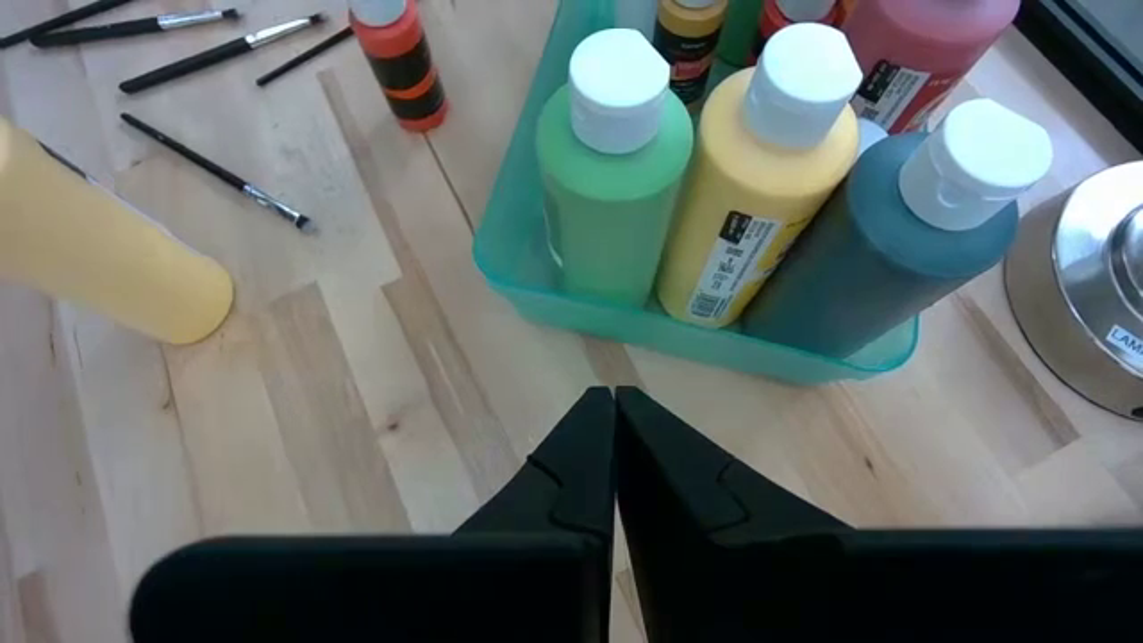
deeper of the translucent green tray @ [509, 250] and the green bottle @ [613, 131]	The translucent green tray
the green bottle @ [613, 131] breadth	4.4 centimeters
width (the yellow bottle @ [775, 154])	4.5 centimeters
